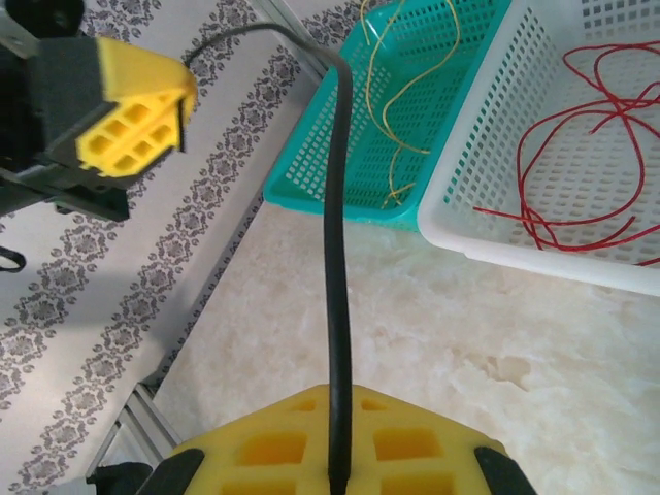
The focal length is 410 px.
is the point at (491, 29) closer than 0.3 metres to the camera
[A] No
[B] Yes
[A] No
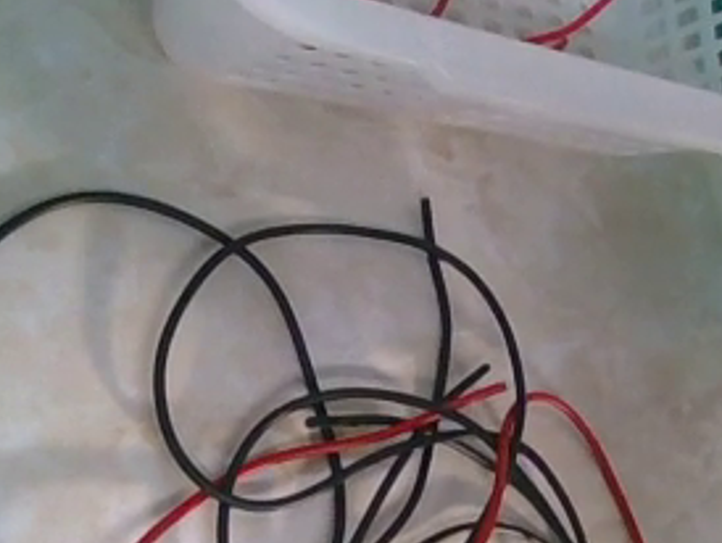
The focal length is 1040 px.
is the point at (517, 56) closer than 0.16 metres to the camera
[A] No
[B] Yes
[A] No
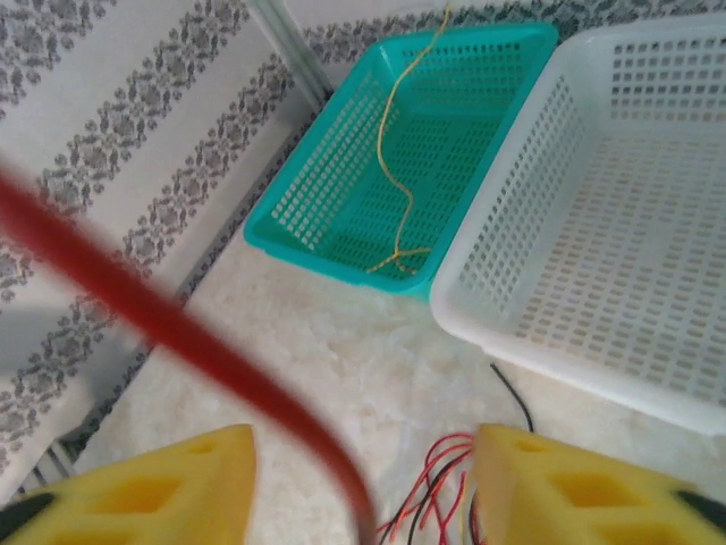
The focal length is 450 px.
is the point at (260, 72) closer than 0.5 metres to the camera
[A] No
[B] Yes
[A] No
